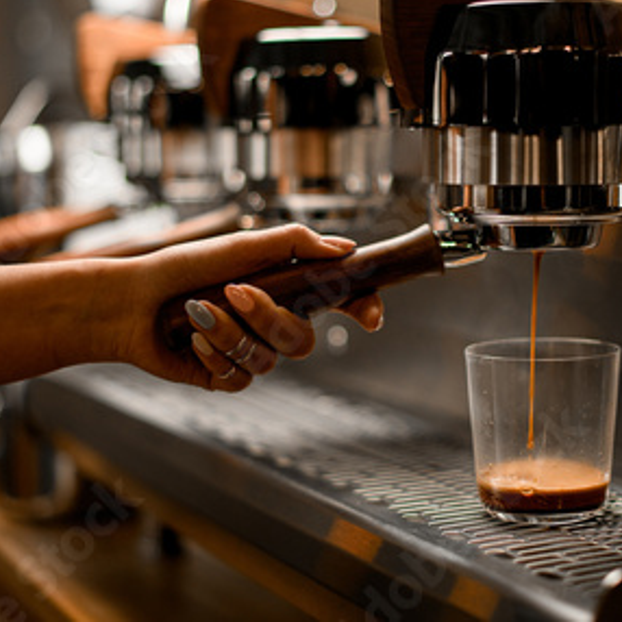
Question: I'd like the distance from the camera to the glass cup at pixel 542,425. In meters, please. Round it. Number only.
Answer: 0.95

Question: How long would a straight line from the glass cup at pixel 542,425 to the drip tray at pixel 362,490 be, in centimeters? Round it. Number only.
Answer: 12

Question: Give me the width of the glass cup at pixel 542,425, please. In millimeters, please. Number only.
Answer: 71

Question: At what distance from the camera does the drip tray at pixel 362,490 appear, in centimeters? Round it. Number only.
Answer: 102

